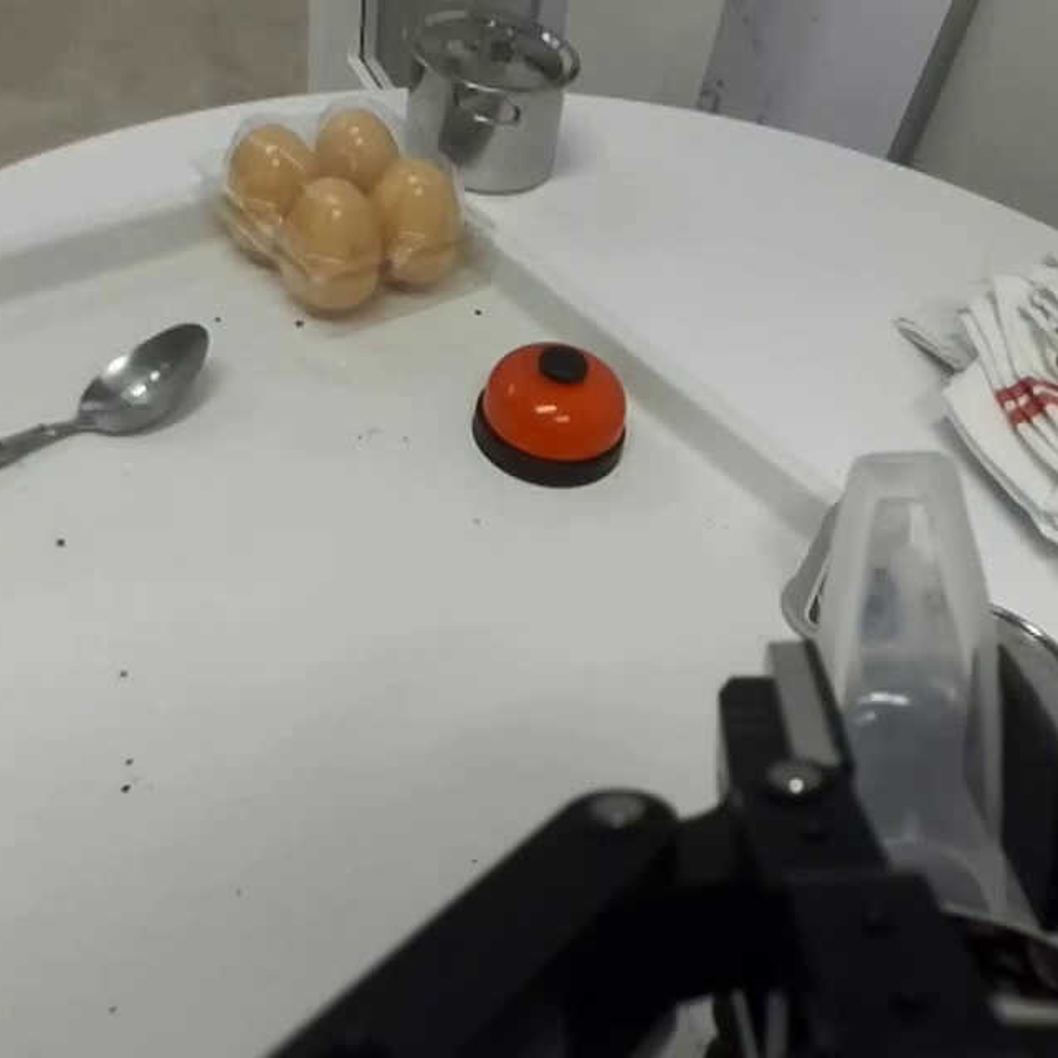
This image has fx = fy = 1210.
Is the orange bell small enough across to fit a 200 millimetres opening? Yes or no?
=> Yes.
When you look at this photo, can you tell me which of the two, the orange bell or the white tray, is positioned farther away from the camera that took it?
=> The orange bell.
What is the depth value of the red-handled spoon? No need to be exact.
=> About 502 millimetres.
